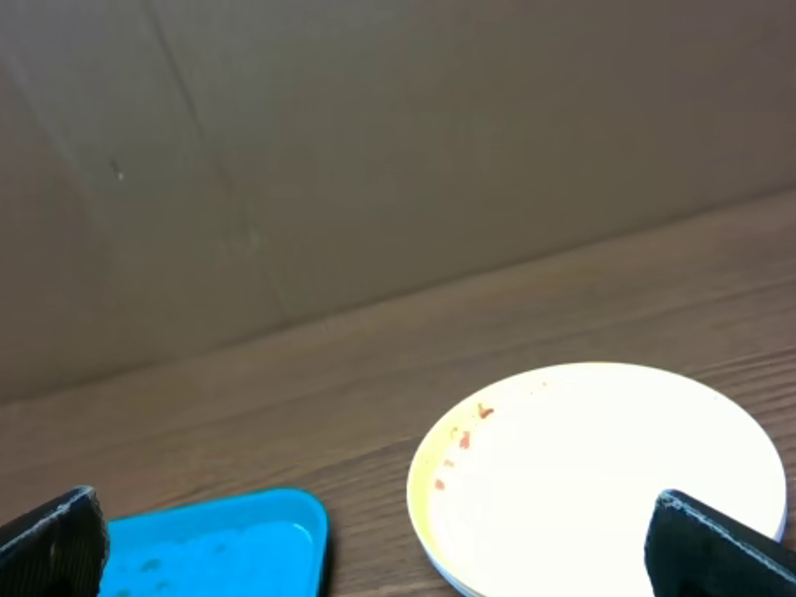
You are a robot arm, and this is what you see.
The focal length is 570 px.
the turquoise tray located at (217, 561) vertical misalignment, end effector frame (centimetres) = down: 22.0
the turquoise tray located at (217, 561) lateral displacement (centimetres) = left: 10.0
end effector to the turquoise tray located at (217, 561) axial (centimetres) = 18.6
